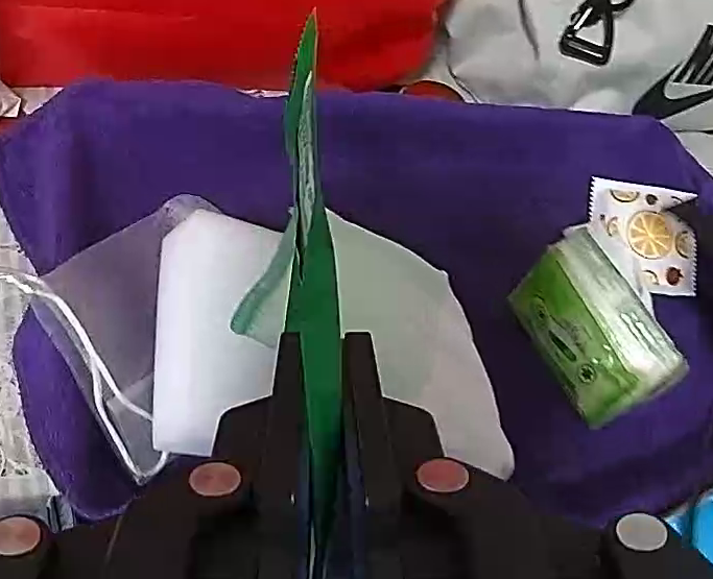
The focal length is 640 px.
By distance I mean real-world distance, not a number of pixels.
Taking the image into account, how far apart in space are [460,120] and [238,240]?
149mm

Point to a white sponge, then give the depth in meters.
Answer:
(207, 310), 0.201 meters

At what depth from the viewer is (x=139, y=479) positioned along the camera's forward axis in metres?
0.197

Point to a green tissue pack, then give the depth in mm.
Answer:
[598,336], 246 mm

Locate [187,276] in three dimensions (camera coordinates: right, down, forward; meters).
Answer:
(-0.055, -0.003, 0.204)

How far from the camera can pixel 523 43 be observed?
1.051 feet

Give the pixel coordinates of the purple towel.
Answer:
(416, 164)

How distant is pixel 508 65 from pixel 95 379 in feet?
0.872

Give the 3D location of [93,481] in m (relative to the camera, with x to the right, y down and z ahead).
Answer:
(-0.080, 0.062, 0.182)

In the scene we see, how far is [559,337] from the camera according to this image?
0.863ft

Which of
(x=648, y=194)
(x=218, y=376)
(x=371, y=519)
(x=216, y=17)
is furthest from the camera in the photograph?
(x=648, y=194)

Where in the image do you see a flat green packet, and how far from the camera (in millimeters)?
(308, 258), 119 millimeters

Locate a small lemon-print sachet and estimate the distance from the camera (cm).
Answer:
[645, 237], 32.3 cm

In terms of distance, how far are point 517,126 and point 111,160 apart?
204mm

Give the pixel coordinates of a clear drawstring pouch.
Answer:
(92, 299)

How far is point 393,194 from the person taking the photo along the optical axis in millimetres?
306

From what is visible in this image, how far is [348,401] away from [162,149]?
0.637ft

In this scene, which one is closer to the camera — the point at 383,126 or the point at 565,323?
the point at 565,323

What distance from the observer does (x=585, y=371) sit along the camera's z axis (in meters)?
0.259

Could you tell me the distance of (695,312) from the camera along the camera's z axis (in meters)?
0.323

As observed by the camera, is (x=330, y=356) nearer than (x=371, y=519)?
No

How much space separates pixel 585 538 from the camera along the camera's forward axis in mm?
78

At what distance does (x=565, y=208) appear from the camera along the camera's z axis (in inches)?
13.24
